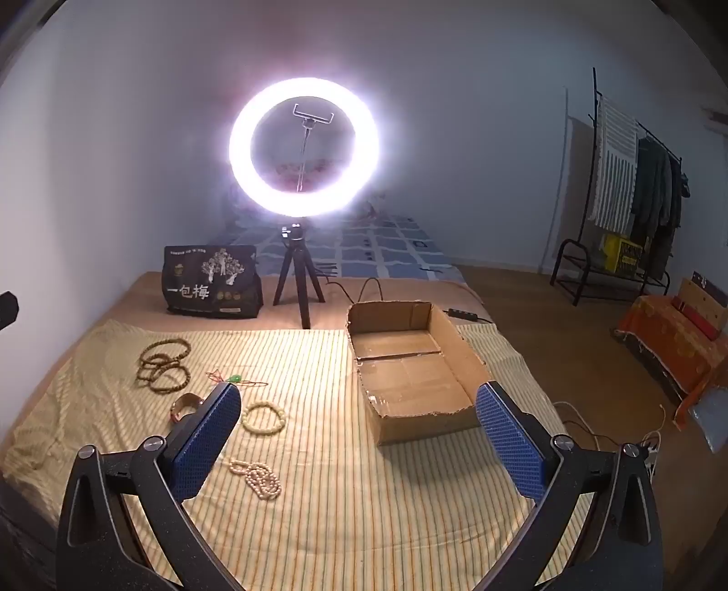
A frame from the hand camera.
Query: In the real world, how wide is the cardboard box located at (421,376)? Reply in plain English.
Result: Roughly 0.184 meters.
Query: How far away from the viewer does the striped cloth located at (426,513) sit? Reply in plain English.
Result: That's 0.235 meters.
